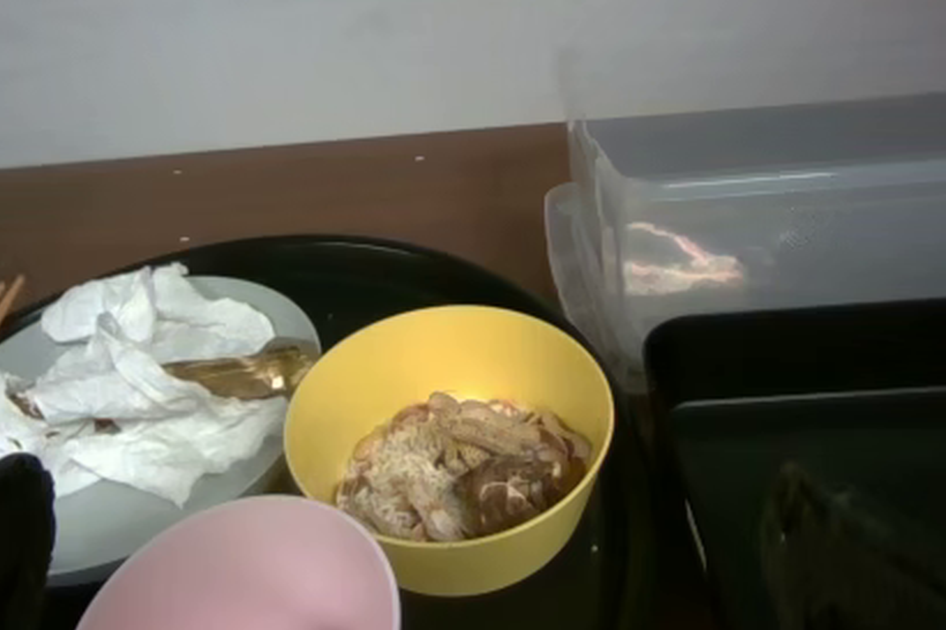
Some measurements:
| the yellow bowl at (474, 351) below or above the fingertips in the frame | Above |
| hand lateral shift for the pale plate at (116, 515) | Left 12.0 cm |
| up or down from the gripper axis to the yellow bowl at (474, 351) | Down |
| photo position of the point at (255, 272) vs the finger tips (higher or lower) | Higher |
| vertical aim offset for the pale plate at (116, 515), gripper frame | Down 16.8 cm |
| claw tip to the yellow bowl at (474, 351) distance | 23.2 cm |
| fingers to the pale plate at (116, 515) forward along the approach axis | 15.8 cm |
